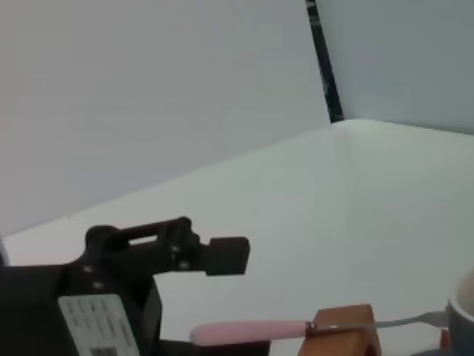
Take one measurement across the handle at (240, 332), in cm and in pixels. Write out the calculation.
Physical span ≈ 5.8 cm
Opposite edges: (190, 336), (305, 327)
Span in pixels = √((305 − 190)² + (336 − 327)²) = 115 px
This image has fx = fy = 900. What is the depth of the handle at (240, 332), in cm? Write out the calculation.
Distance = focal length × physical span / span in pixels = 900 × 5.8 / 115 = 45.4 cm
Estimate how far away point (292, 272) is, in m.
0.615
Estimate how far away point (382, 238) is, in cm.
64.5
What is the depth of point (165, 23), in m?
0.925
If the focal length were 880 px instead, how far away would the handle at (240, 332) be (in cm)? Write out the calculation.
Distance = focal length × physical span / span in pixels = 880 × 5.8 / 115 = 44.4 cm
